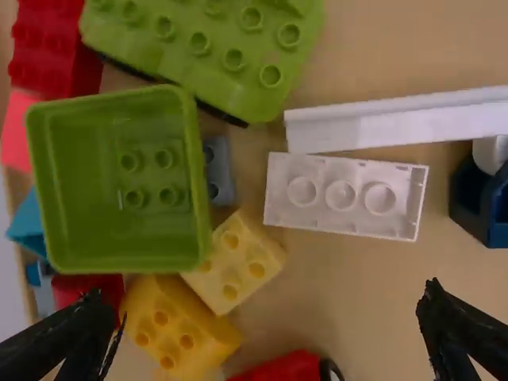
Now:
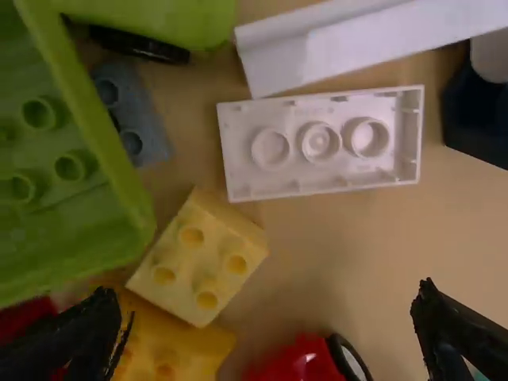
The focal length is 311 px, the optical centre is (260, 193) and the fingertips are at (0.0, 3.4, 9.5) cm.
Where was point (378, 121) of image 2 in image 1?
[388, 187]
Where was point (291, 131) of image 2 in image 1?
[320, 181]
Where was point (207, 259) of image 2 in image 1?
[236, 260]
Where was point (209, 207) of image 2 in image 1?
[248, 223]
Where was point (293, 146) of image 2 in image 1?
[319, 193]
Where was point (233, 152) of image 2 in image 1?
[274, 186]
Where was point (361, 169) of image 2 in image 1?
[370, 221]
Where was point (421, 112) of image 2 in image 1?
[424, 186]
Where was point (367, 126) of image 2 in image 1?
[380, 189]
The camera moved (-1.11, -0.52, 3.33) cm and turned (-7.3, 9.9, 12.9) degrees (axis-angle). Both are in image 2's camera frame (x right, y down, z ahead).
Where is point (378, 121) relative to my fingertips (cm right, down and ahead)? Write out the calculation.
Same point in image 1: (388, 187)
Lens distortion: small
Corrected for the turn = (388, 187) rotated by (7.3, -9.9, -12.9) degrees = (322, 127)
Parallax in x = 322 - 378 = -56 px
Pixels from centre = 322 - 260 = 62 px
Depth = (focal length * move right - pixels from centre * move ahead) / parallax = (311 * (-1.11) - 62 * 3.33) / (-56) = (-345.21 - 206.46) / (-56) = -551.67 / (-56) = 9.9 cm
Right of the camera = (x - centre x) * depth / focal length = (378 - 260) * 9.9 / 311 = 3.8 cm
Down from the camera = (y - centre y) * depth / focal length = (121 - 193) * 9.9 / 311 = -2.3 cm
From the fingertips = (right, down, depth) - fingertips = (3.8, -2.3, 9.9) - (0.0, 3.4, 9.5) = (3.8, -5.7, 0.4) cm
Between the fingers? no
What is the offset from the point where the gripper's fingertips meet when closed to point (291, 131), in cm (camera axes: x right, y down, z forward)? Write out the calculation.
Same point in image 1: (320, 181)
Lens distortion: small
Corrected for the turn = (320, 181) rotated by (7.3, -9.9, -12.9) degrees = (258, 135)
Parallax in x = 258 - 291 = -33 px
Pixels from centre = 258 - 260 = -2 px
Depth = (focal length * move right - pixels from centre * move ahead) / parallax = (311 * (-1.11) - (-2) * 3.33) / (-33) = (-345.21 - (-6.66)) / (-33) = -338.55 / (-33) = 10.3 cm
Right of the camera = (x - centre x) * depth / focal length = (291 - 260) * 10.3 / 311 = 1.0 cm
Down from the camera = (y - centre y) * depth / focal length = (131 - 193) * 10.3 / 311 = -2.1 cm
From the fingertips = (right, down, depth) - fingertips = (1.0, -2.1, 10.3) - (0.0, 3.4, 9.5) = (1.0, -5.5, 0.8) cm
Between the fingers? no
